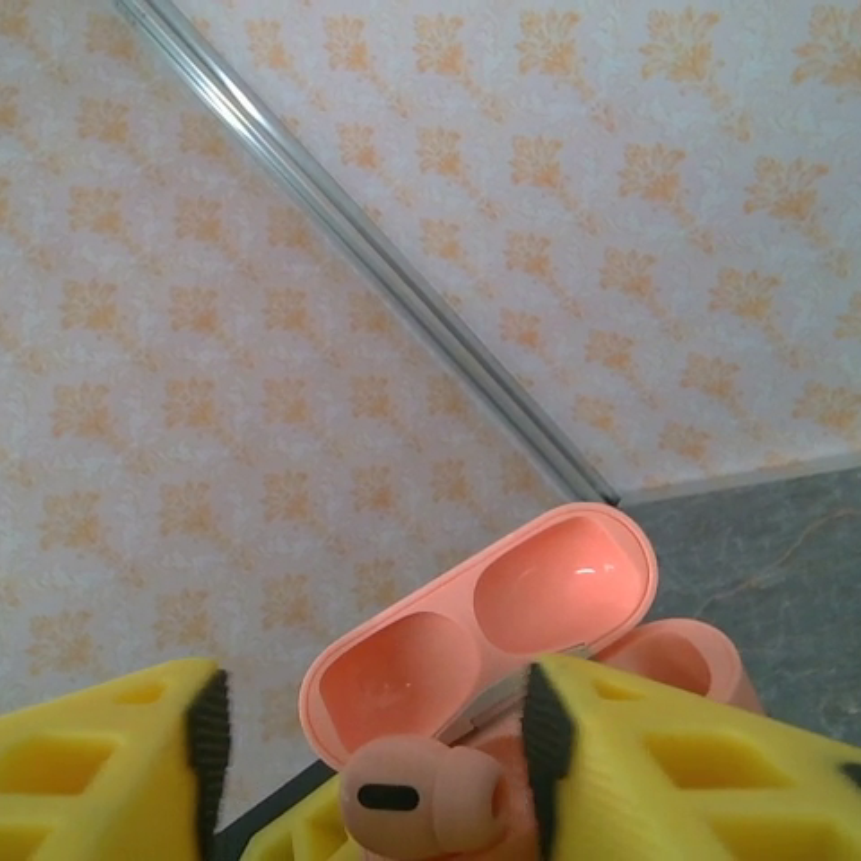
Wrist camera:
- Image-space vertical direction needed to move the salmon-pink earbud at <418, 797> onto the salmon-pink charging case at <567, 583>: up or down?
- Up
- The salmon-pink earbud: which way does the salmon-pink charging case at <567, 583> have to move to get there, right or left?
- Left
